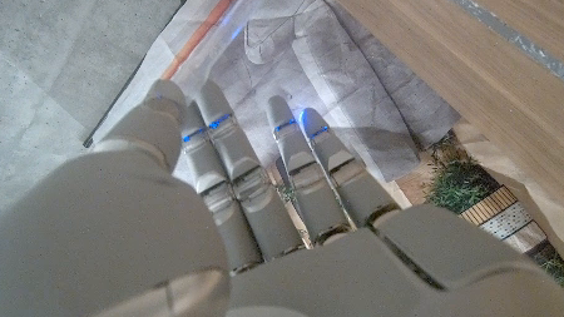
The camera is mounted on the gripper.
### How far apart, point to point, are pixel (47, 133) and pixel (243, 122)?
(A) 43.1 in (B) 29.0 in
B

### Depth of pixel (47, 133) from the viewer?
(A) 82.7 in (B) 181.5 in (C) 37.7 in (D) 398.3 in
C

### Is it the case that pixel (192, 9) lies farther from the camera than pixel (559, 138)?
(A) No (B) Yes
B

